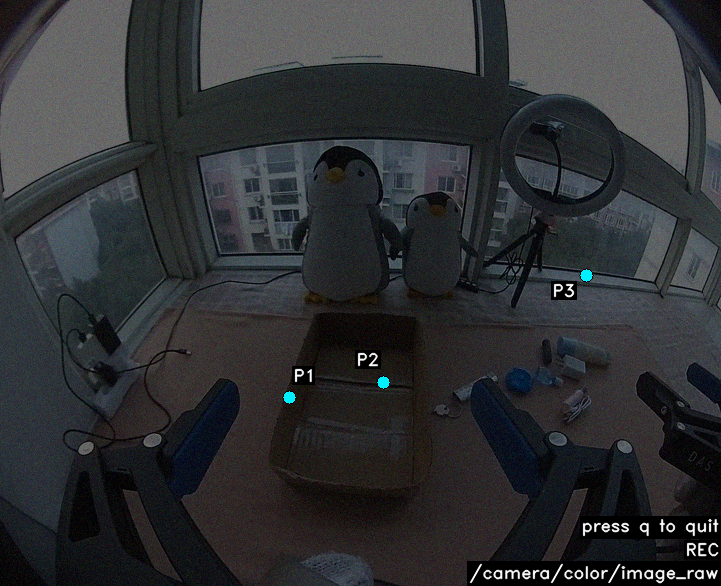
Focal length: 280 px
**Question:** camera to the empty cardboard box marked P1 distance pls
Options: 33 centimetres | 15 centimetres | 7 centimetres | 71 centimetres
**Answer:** 33 centimetres

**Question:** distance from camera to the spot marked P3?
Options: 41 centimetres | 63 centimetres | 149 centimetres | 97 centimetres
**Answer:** 63 centimetres

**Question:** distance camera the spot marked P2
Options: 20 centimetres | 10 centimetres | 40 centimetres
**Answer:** 40 centimetres

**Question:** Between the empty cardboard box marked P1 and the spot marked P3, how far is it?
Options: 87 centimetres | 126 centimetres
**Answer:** 87 centimetres

